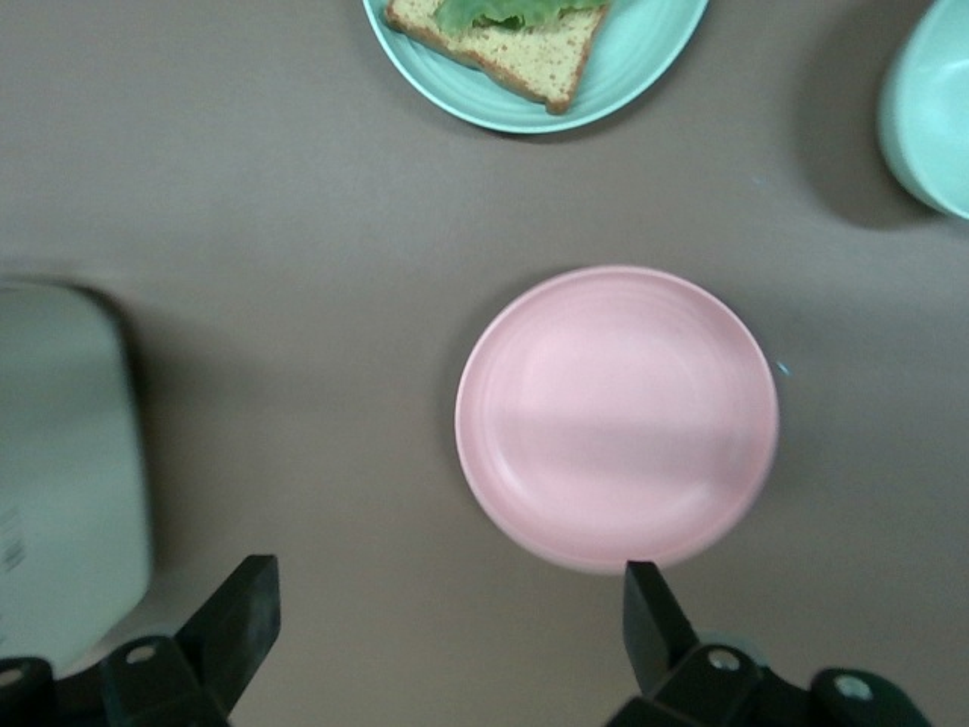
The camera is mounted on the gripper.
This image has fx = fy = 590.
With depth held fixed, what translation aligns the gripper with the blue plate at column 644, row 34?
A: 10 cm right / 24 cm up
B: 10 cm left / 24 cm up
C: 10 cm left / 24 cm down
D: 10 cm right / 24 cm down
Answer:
A
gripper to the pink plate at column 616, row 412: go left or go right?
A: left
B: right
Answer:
B
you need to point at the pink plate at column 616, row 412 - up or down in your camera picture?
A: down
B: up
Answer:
B
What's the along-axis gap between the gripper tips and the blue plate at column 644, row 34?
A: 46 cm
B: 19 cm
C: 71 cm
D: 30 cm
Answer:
B
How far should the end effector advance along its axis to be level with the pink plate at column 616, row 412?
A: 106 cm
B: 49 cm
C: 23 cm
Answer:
C
